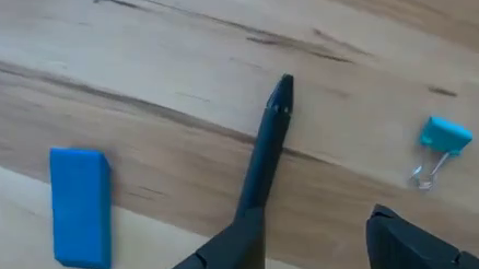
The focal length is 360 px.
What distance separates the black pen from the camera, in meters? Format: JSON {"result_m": 0.125}
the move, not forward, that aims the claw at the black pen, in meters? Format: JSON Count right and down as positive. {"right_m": -0.018, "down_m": -0.017}
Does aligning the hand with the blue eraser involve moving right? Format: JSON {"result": false}
